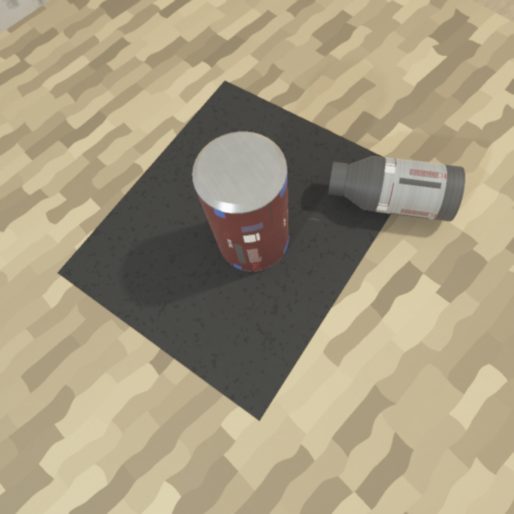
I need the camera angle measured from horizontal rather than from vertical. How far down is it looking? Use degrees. approximately 68°
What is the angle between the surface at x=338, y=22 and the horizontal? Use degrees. approximately 0°
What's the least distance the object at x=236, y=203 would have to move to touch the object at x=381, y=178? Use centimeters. approximately 4.6 centimeters
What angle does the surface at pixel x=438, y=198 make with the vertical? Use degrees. approximately 45°
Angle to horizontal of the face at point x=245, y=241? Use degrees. approximately 90°
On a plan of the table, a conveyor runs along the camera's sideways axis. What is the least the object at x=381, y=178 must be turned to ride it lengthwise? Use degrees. approximately 12°
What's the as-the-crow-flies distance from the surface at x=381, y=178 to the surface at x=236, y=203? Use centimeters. approximately 15.0 centimeters
